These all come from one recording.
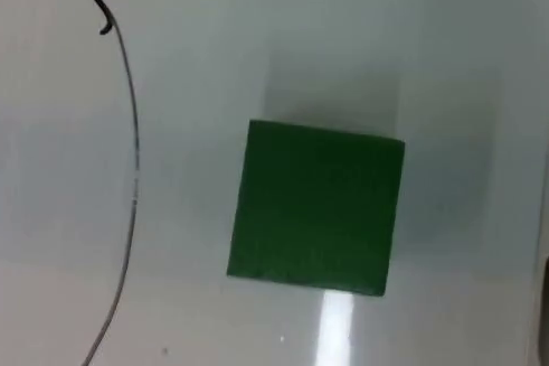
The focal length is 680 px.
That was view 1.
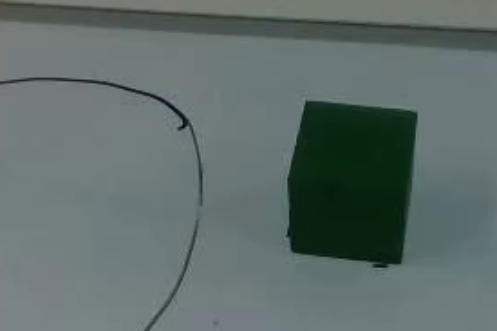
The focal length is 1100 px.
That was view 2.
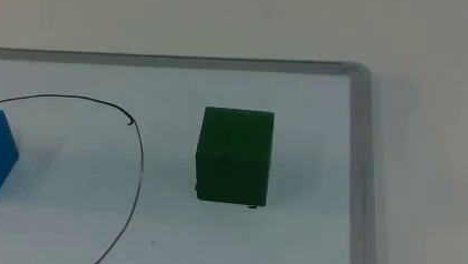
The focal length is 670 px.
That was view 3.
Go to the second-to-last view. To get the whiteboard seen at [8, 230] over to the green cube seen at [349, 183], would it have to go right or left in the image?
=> right
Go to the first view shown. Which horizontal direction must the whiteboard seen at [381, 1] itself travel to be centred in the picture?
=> left
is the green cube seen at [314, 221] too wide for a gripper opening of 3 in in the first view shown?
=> No.
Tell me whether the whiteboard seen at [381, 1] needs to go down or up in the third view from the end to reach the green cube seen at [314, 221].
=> down
